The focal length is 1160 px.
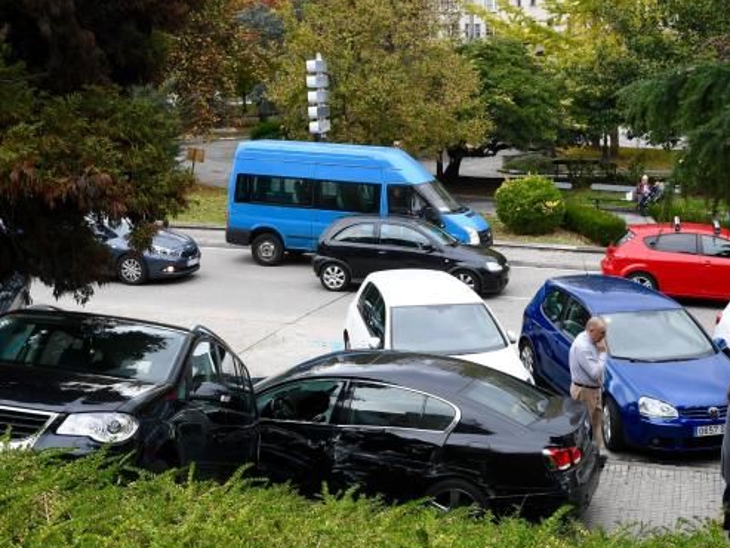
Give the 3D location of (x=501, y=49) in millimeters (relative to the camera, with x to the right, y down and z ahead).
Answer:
(4829, -7891, 41296)

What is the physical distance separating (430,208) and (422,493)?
15350mm

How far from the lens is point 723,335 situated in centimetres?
1477

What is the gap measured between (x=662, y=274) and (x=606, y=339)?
818cm

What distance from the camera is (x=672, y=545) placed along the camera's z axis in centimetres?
613

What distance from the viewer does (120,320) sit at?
10759mm

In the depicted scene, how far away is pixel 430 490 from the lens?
9.48 meters

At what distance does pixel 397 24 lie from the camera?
107ft

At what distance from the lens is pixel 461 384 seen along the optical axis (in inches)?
394

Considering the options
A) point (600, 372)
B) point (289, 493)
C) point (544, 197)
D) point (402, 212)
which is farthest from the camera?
point (544, 197)

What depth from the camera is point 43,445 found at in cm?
835

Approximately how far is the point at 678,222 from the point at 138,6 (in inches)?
571

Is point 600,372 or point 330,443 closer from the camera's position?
point 330,443

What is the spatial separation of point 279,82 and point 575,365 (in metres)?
23.2

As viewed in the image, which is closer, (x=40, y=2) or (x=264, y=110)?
(x=40, y=2)

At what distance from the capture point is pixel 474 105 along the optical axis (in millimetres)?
34994

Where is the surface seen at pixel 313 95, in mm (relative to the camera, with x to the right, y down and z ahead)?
(-1068, -3765, 25169)

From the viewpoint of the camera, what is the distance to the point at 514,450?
9345mm

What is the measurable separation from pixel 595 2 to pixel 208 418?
131 feet

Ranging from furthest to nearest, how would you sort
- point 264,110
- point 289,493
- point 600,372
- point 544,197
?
point 264,110
point 544,197
point 600,372
point 289,493

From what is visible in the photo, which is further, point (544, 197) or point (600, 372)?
point (544, 197)

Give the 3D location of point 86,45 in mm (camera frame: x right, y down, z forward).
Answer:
(-2315, -1906, 10168)

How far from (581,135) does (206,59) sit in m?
16.6
